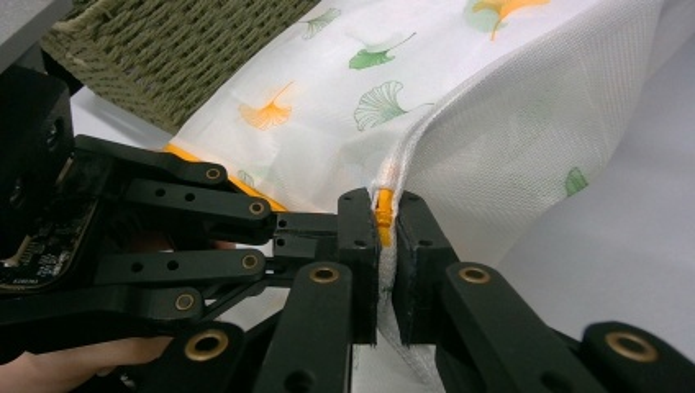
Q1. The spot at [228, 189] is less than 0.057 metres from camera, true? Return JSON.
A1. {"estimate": false}

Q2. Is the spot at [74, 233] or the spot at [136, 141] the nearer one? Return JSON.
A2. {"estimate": "spot at [74, 233]"}

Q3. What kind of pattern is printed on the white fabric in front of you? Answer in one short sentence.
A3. The white fabric is printed with green and orange ginkgo-like leaves.

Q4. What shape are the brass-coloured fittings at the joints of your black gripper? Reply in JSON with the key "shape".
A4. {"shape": "round"}

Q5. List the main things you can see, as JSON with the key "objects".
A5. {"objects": ["black gripper jaws", "black mechanical arm with linkages", "white mesh bag with leaf print", "woven basket", "part of a person's hand"]}

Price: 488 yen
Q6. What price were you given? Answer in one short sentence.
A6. The price is 488 yen.

